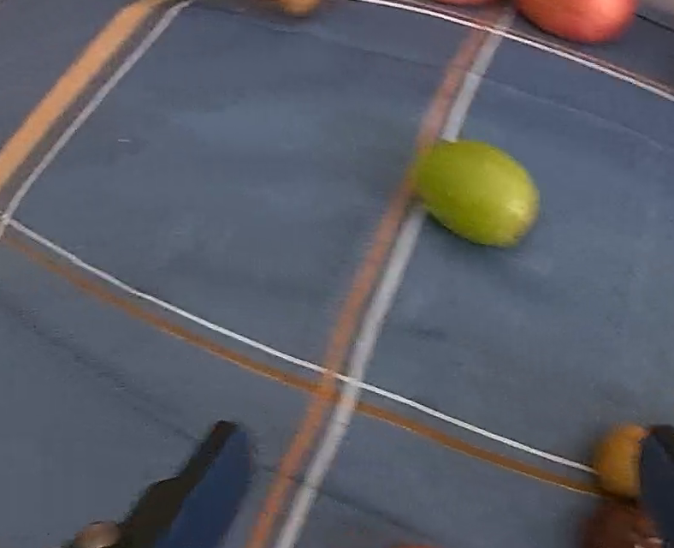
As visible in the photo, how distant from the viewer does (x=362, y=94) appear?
25.2cm

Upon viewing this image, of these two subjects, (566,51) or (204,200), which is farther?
(566,51)

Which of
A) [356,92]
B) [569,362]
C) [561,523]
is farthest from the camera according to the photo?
[356,92]

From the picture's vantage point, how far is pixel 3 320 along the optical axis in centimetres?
20.8

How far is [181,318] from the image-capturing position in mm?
204

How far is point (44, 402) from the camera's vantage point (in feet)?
0.63

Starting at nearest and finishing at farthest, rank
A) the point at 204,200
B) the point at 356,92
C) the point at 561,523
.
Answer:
1. the point at 561,523
2. the point at 204,200
3. the point at 356,92

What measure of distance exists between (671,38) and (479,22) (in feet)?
0.47

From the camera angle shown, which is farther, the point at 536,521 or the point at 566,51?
the point at 566,51

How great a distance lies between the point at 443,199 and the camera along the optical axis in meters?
0.20

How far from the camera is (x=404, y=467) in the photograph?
17.4 centimetres

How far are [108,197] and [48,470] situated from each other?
12.5 cm

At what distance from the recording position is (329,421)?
0.18 metres

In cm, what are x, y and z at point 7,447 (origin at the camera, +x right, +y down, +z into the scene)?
(-14.3, 7.0, 18.2)

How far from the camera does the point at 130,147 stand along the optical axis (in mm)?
247

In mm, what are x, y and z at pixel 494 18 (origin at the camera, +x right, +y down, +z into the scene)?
(89, -155, 279)

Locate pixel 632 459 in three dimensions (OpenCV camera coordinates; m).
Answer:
(0.098, 0.064, 0.150)

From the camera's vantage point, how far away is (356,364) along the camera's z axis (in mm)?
192

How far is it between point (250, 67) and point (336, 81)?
0.164 ft

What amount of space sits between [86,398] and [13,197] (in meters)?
0.12

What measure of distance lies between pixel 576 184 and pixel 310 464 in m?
0.17

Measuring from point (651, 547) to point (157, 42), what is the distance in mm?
347

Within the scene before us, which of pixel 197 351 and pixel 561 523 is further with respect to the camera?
pixel 197 351
